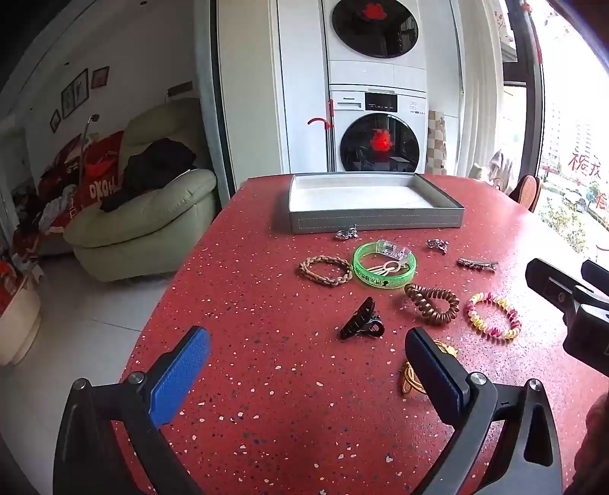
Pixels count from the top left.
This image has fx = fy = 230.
Which would the camera see as farther away: the spot at pixel (420, 220) or the spot at pixel (212, 277)? Answer in JSON. -> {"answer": "spot at pixel (420, 220)"}
Say the depth of the spot at pixel (414, 146). Report lengths in inches. Answer in JSON. -> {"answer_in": 47.7}
Which of the two, the spot at pixel (157, 114) or the spot at pixel (128, 258), is further from the camera? Answer in JSON. -> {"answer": "spot at pixel (157, 114)"}
Determine whether the spot at pixel (347, 417) is located at a distance greater than 10 in from the camera. Answer in JSON. -> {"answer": false}
How far away does the spot at pixel (424, 90) sit from the point where this was shot? Report lengths in inches. Answer in JSON. -> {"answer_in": 39.0}
